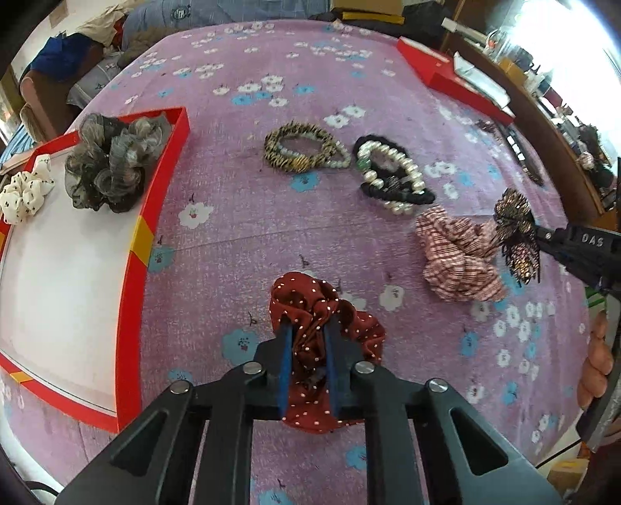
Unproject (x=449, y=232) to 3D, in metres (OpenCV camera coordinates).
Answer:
(0.102, -0.019, 0.152)

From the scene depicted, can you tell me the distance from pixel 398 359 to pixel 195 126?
0.908 ft

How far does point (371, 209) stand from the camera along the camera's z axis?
0.605 ft

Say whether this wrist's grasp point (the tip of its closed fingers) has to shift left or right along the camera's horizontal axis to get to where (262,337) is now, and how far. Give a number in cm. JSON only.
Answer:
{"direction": "left", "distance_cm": 2.9}

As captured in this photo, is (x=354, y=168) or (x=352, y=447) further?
(x=354, y=168)

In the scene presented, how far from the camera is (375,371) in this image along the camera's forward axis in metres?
0.075

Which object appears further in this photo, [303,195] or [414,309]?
[303,195]

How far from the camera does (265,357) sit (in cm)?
8.8

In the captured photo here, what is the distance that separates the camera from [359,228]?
0.578 feet

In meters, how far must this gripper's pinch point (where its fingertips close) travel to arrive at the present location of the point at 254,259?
0.057

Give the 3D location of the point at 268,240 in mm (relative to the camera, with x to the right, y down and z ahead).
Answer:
(-28, -13, 163)

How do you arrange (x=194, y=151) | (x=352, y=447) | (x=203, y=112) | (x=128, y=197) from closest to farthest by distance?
(x=352, y=447) < (x=128, y=197) < (x=194, y=151) < (x=203, y=112)

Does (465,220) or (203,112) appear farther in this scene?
(203,112)

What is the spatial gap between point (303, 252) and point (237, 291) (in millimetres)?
51

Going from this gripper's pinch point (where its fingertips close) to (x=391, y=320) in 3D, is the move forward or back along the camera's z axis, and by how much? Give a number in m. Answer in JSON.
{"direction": "forward", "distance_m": 0.023}

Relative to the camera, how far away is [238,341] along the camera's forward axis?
0.450 feet

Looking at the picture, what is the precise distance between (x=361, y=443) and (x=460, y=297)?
0.412 ft

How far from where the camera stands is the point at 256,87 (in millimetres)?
233

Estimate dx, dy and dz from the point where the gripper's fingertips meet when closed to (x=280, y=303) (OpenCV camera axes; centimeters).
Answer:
(-1.4, -1.3, -1.4)

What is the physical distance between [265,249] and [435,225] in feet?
0.406

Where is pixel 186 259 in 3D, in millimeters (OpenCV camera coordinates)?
(-85, 0, 150)

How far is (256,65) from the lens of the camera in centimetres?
25.8

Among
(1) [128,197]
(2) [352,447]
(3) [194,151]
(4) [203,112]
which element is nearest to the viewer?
(2) [352,447]

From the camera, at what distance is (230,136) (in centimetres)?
19.6

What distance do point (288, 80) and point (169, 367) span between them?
1.089 feet

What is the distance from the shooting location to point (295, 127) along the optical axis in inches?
7.61

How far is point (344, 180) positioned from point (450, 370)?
0.176m
